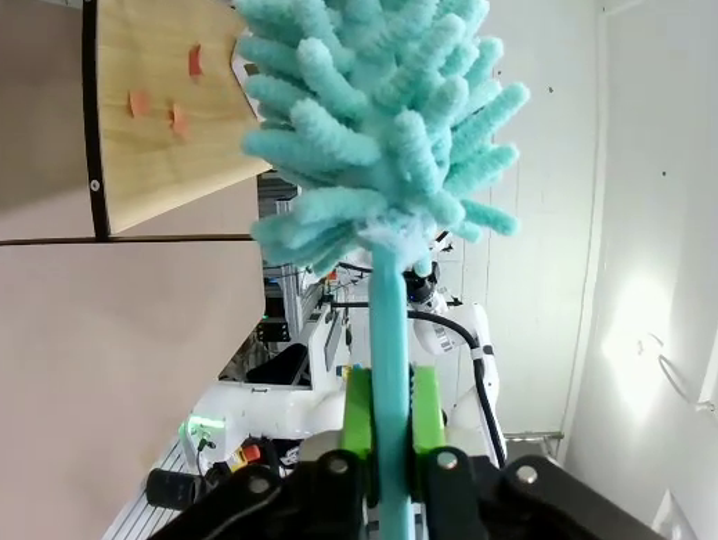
how far away is the shelf board located at (170, 136) from the camera in this shot
Answer in centimeters. Answer in JSON.
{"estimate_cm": 39}

Which is nearer to us in this shot, the surface at (603, 7) or the surface at (461, 324)? Answer in JSON.
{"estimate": "surface at (461, 324)"}

For this image, is the surface at (140, 212) less than 70 centimeters away from the camera? Answer in JSON.
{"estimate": true}

I need to know which is nearer the camera, the surface at (675, 337) or the surface at (587, 146). Answer in JSON.
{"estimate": "surface at (675, 337)"}

The surface at (578, 395) — depth in centimeters? Answer in JSON.
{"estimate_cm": 397}

Give me the range from the camera to the surface at (274, 204). Answer in centimeters. Answer in JSON.
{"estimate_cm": 204}

